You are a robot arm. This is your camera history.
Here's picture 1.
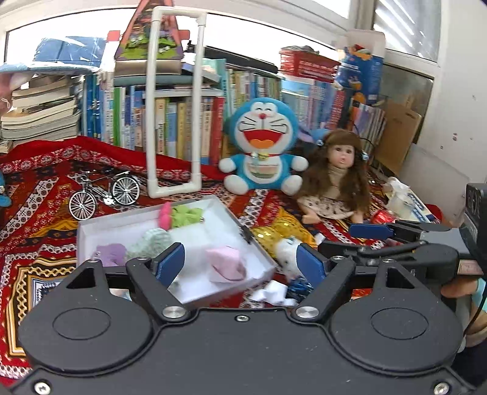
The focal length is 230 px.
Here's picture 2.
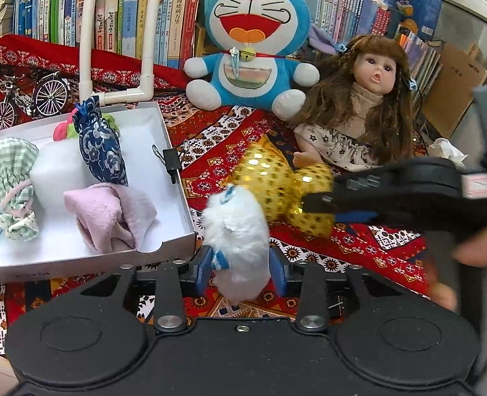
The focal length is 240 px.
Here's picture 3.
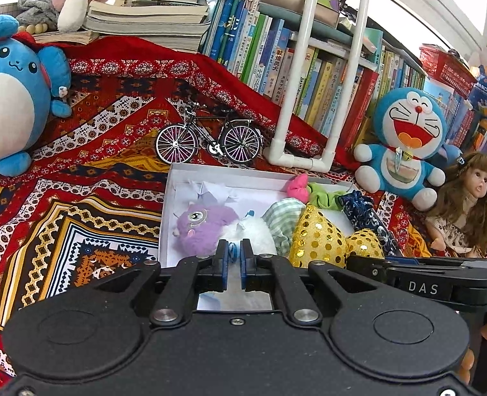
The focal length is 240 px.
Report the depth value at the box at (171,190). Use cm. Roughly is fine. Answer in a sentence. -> The box at (171,190) has a depth from the camera of 28 cm.
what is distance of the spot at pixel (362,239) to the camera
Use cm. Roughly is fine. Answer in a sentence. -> The camera is separated from the spot at pixel (362,239) by 20 cm.
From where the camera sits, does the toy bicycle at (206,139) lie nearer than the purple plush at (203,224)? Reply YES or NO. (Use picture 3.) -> NO
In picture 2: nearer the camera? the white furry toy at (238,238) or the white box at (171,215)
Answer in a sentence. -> Between the white furry toy at (238,238) and the white box at (171,215), the one more in the foreground is the white furry toy.
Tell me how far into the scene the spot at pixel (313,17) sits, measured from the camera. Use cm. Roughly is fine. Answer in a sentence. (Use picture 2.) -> The distance between the lens and the spot at pixel (313,17) is 41 cm.
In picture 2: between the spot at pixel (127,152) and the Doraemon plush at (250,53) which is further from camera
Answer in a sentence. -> From the camera's viewpoint, the farther of the spot at pixel (127,152) and the Doraemon plush at (250,53) is the Doraemon plush at (250,53).
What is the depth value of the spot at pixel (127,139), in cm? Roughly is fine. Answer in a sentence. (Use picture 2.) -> The spot at pixel (127,139) sits 29 cm from the camera.
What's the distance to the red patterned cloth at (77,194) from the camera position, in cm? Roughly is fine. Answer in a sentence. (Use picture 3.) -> The distance between the lens and the red patterned cloth at (77,194) is 26 cm.
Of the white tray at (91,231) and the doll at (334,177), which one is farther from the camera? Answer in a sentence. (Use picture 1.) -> Of the doll at (334,177) and the white tray at (91,231), the more distant from the viewpoint is the doll.
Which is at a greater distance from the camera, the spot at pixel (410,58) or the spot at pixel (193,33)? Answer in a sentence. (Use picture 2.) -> Depth comparison of the spot at pixel (410,58) and the spot at pixel (193,33): the farther is the spot at pixel (410,58).
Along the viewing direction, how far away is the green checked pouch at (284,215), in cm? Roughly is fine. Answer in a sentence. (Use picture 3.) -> The photo places the green checked pouch at (284,215) at a depth of 22 cm.
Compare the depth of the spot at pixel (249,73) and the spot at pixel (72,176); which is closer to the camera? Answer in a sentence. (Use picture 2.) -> Measured from the camera, the closer of the spot at pixel (249,73) and the spot at pixel (72,176) is the spot at pixel (72,176).
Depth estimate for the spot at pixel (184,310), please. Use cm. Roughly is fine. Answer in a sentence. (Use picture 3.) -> The depth of the spot at pixel (184,310) is 6 cm.
